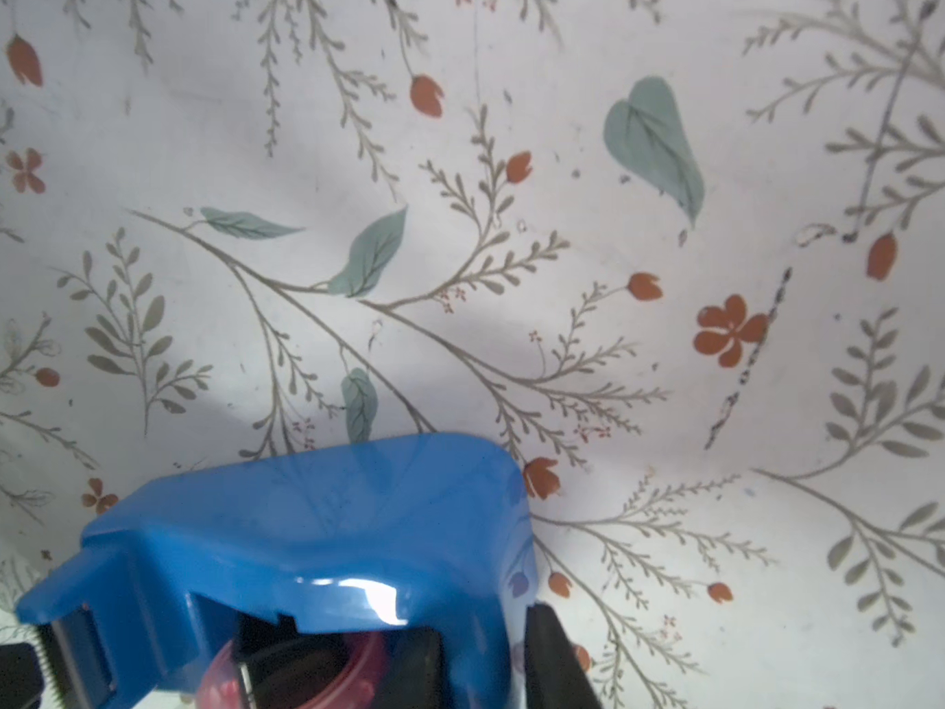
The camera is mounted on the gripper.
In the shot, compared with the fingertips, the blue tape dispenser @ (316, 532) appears higher.
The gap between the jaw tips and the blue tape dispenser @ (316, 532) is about 0.042 metres.
